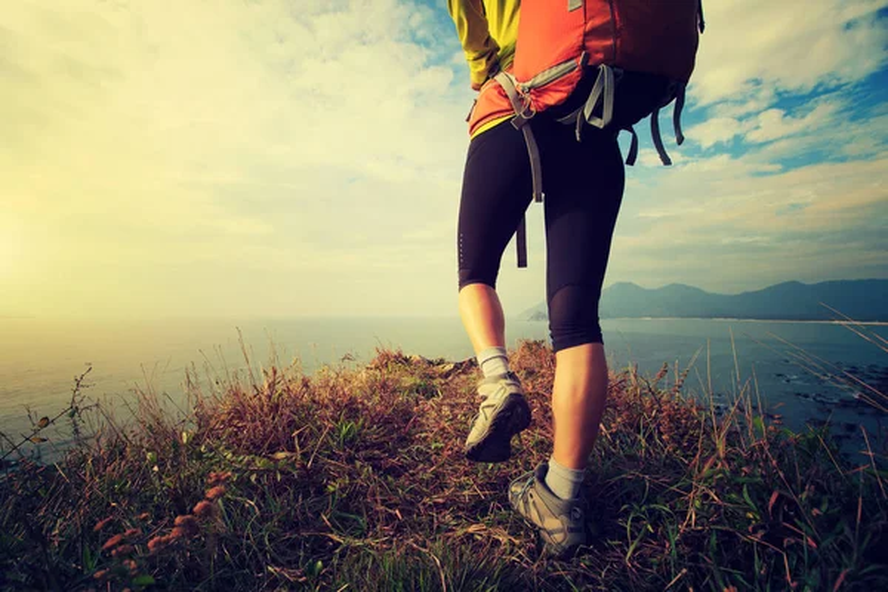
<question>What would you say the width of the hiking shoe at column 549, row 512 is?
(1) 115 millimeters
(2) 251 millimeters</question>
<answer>1</answer>
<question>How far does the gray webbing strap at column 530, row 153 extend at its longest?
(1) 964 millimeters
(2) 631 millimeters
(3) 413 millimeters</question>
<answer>3</answer>
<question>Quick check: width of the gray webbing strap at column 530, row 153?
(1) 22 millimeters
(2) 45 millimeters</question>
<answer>1</answer>
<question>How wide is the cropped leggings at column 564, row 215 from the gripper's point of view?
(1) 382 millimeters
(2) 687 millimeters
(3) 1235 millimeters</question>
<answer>1</answer>
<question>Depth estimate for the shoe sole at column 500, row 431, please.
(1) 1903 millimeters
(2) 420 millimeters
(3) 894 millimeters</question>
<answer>3</answer>
